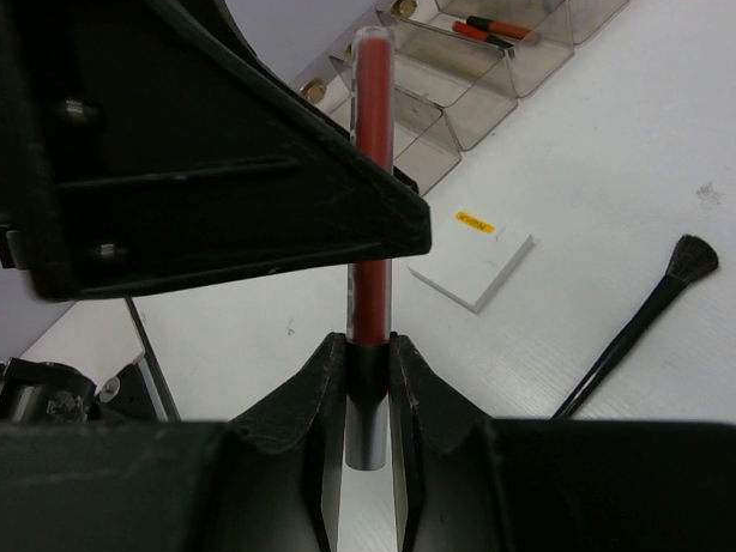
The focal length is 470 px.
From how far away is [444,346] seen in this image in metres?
0.367

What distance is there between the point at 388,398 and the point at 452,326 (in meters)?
0.247

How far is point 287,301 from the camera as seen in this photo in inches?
18.48

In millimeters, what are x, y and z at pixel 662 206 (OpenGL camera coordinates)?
(217, 51, -345)

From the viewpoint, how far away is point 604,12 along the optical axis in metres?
0.458

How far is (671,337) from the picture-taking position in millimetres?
298

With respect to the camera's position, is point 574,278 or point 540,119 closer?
point 574,278

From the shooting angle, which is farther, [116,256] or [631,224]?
[631,224]

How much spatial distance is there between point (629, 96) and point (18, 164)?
456 mm

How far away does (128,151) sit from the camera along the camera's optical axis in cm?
10.1

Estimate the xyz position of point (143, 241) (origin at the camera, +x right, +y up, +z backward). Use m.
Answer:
(-0.051, 0.008, -0.106)

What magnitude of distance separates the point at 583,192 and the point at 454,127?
128 millimetres

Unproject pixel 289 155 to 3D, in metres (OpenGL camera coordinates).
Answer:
(-0.017, 0.027, -0.105)

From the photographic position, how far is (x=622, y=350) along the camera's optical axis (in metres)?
0.301

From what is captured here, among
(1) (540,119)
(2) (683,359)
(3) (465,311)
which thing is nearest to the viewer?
(2) (683,359)

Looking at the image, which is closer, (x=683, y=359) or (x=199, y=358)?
(x=683, y=359)

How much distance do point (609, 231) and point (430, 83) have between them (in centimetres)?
28.9

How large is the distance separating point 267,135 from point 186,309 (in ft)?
1.558

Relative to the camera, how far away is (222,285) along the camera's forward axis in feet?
1.734

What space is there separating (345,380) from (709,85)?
0.422 m

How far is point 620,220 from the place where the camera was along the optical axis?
355mm

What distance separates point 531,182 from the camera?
1.344 feet

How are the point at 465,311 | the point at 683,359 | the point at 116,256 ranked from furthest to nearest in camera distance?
the point at 465,311 → the point at 683,359 → the point at 116,256
